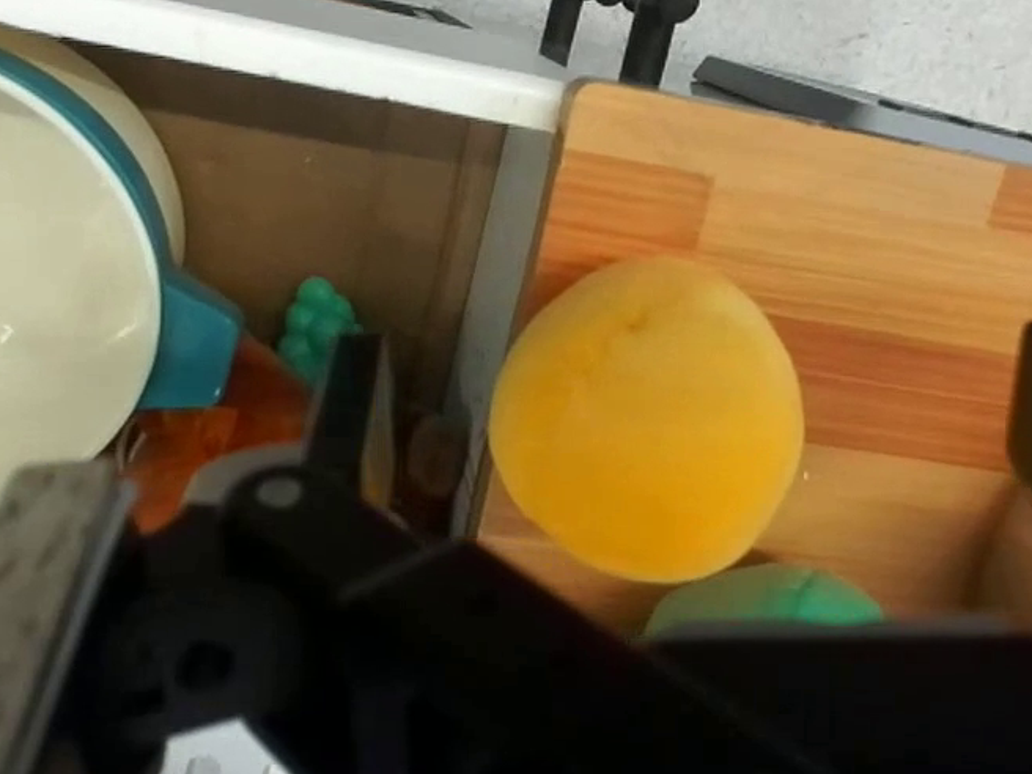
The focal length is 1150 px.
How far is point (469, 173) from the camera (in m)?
0.341
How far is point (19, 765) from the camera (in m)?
0.077
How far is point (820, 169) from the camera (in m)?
0.265
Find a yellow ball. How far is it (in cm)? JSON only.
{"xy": [648, 427], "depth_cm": 21.6}
